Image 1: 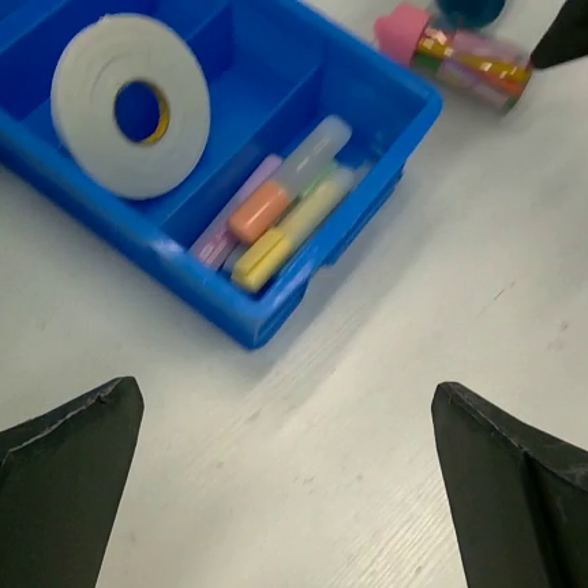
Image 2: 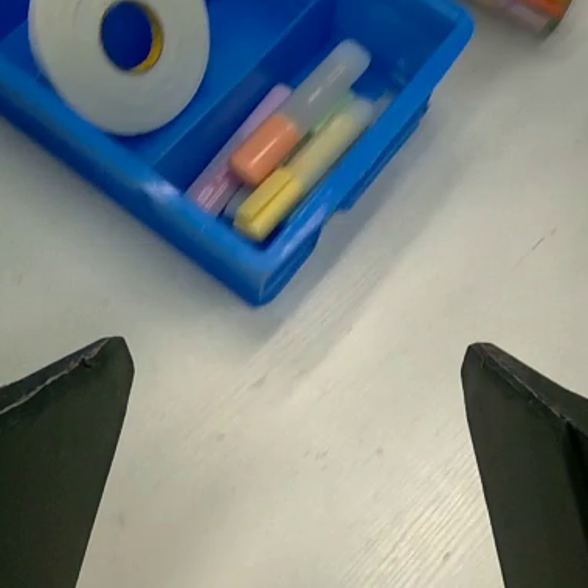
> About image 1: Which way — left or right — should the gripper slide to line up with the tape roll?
Left
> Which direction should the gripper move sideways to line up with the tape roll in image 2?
Left
